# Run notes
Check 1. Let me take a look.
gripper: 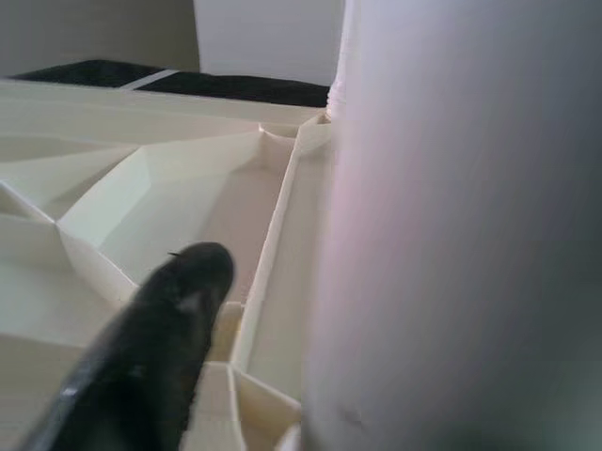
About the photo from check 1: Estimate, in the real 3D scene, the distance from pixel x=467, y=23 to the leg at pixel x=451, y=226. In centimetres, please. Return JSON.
{"result_cm": 4.4}

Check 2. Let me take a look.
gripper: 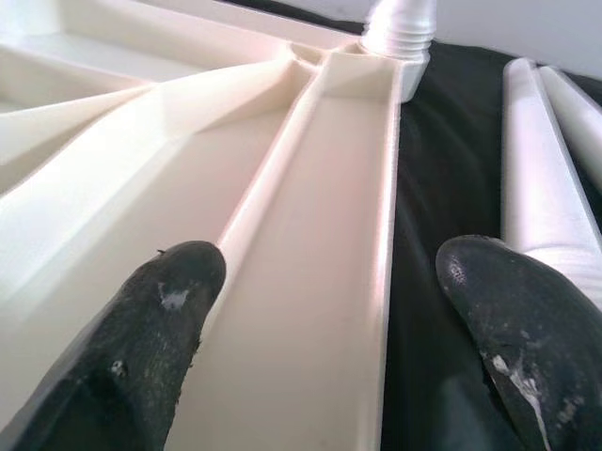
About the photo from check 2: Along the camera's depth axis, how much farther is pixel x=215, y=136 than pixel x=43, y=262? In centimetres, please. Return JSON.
{"result_cm": 6.8}

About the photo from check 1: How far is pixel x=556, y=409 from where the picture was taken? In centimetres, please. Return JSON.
{"result_cm": 7.3}

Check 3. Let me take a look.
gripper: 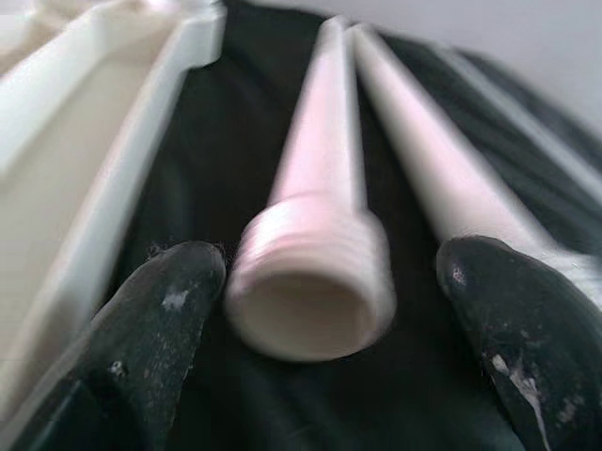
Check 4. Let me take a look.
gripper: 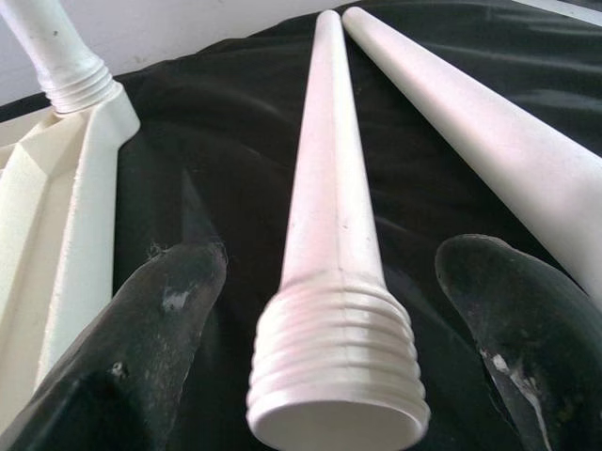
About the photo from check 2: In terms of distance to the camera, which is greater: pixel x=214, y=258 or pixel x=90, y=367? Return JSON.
{"result": "pixel x=214, y=258"}

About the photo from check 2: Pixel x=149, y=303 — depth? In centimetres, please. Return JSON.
{"result_cm": 6.8}

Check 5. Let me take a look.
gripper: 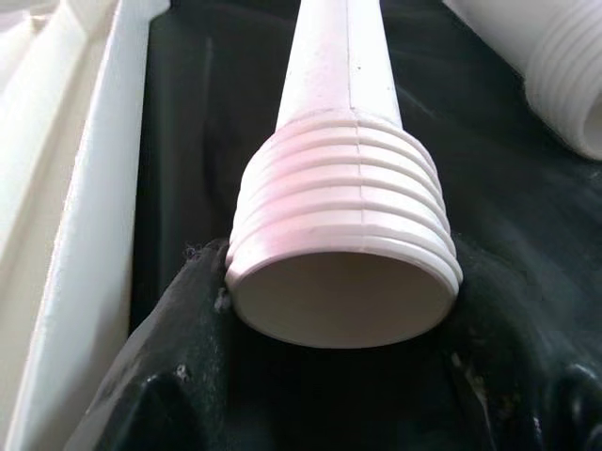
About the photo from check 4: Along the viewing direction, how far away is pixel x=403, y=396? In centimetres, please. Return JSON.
{"result_cm": 8.5}

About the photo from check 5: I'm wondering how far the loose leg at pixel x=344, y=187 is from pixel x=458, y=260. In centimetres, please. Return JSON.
{"result_cm": 2.7}

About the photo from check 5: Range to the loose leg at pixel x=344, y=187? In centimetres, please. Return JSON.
{"result_cm": 6.9}

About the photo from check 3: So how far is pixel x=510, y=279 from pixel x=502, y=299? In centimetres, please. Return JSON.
{"result_cm": 0.4}

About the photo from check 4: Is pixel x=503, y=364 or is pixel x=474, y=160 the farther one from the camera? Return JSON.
{"result": "pixel x=474, y=160"}

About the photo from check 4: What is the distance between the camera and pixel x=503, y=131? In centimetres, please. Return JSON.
{"result_cm": 16.9}

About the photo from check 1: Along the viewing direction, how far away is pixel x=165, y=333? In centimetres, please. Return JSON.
{"result_cm": 6.3}

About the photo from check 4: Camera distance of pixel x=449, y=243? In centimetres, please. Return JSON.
{"result_cm": 9.6}

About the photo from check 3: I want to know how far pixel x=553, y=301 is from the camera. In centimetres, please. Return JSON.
{"result_cm": 6.5}

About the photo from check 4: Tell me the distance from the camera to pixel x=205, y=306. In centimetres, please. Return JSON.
{"result_cm": 8.3}

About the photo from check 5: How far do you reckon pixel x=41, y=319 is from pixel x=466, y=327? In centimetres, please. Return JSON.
{"result_cm": 7.8}

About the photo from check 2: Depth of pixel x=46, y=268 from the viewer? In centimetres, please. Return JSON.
{"result_cm": 12.6}

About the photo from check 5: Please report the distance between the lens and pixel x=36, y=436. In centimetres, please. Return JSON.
{"result_cm": 6.3}

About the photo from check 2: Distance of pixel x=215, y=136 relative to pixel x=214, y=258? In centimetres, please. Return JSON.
{"result_cm": 11.4}

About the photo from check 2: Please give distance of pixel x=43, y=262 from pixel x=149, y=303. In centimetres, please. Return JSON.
{"result_cm": 8.3}

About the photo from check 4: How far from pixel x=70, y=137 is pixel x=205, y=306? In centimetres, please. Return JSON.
{"result_cm": 27.9}

